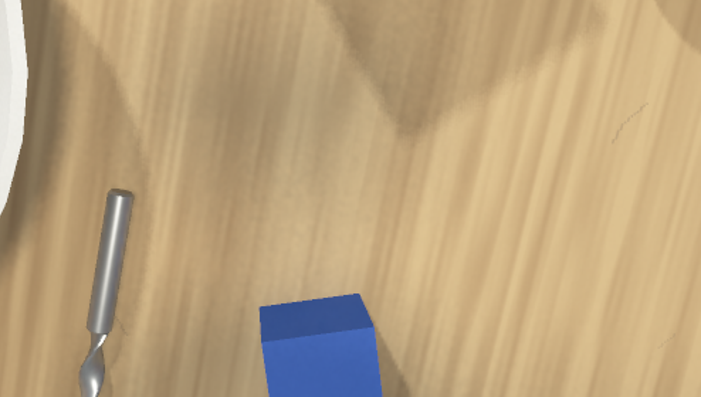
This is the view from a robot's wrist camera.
Q1. Find the depth of the spot at pixel (85,352).
A1. around 21.9 cm

Q2. What's the camera depth reading for the spot at pixel (285,135)?
A2. around 21.4 cm

Q3. What is the true 3D distance from the spot at pixel (398,78) to the spot at pixel (285,135)?
A3. around 3.1 cm

Q4. Estimate the real-world distance between the spot at pixel (461,111) and the block @ (321,370).
A4. around 7.3 cm

Q5. depth from camera for the spot at pixel (461,111)
A5. around 21.9 cm

Q6. In the actual world, the spot at pixel (451,146) is how far from the spot at pixel (315,61)?
A6. around 4.0 cm

Q7. does the block @ (321,370) sit further than 10 cm away from the lens
A7. yes

Q8. Can you tell if the spot at pixel (451,146) is more than 10 cm away from the camera?
A8. yes

